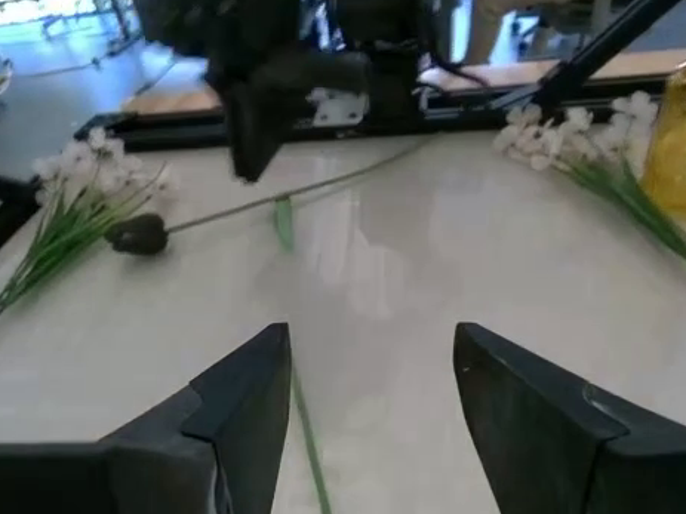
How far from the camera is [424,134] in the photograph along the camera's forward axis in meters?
0.502

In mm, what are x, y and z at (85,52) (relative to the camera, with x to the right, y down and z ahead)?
(-2056, -1631, 3750)

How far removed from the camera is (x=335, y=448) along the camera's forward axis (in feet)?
0.872

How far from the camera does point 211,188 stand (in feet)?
1.579

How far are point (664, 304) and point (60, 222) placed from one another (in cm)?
48.3

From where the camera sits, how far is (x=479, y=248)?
0.375 m

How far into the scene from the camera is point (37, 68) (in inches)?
142.91

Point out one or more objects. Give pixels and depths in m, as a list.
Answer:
- thin stem (311, 452): 0.264 m

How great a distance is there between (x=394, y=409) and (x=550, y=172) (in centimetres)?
26.9

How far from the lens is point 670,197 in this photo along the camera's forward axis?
35.5 cm

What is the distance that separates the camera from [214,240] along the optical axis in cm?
42.3

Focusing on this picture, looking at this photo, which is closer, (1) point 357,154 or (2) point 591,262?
(2) point 591,262

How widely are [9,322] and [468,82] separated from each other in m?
0.503

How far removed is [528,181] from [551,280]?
0.393 feet

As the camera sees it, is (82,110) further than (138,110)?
Yes

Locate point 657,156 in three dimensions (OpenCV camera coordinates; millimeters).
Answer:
(223, -71, 346)

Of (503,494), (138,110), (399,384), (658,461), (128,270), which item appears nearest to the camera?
(658,461)

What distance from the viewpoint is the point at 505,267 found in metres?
0.355
